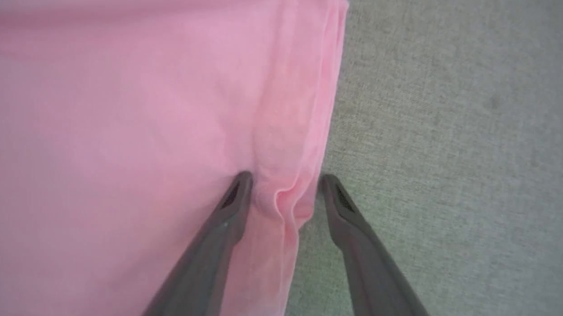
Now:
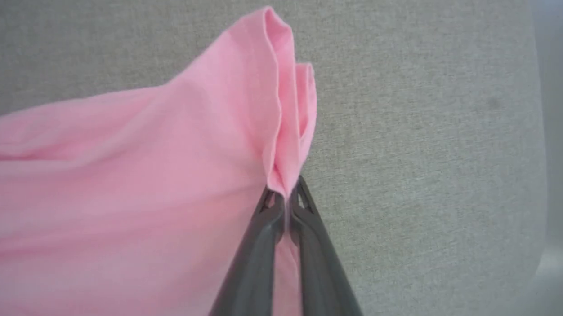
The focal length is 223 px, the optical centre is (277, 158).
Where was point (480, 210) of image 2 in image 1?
out of view
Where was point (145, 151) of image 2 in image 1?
out of view
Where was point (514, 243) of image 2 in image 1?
out of view
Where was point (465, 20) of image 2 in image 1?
out of view
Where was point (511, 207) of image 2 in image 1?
out of view
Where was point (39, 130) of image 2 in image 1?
out of view
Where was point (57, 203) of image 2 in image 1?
out of view
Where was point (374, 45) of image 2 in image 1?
out of view
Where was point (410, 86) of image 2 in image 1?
out of view
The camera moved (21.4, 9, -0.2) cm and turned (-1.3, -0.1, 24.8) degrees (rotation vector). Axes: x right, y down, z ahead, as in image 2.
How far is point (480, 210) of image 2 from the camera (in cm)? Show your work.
In image 1: out of view, so can't triangulate
Depth by eye ≈ 14.6 cm
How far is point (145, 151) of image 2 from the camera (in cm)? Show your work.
In image 1: out of view, so can't triangulate
Depth by eye ≈ 10.6 cm
